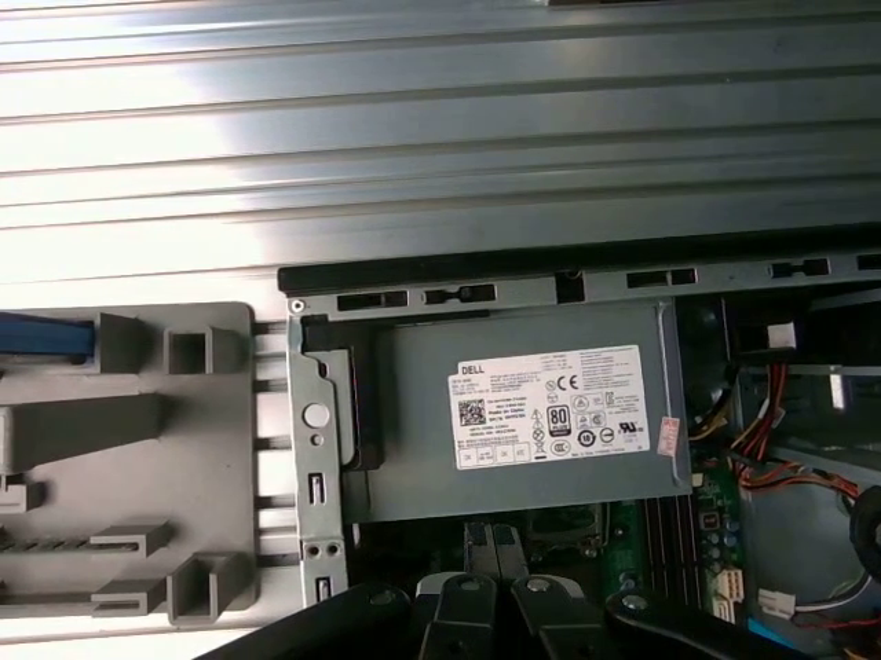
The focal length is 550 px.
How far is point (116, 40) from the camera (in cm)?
38.4
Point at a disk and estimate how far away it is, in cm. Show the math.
Location: (41, 338)
Endpoints: (45, 356), (49, 318)
Size in pixels = sqrt((49 - 45)**2 + (356 - 318)**2) = 38 px
Physical size ~ 2.1 cm
Depth = focal length * physical size / size in pixels = 550 * 2.1 / 38 = 30.4 cm
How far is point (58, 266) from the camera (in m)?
0.38
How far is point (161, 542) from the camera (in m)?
0.36
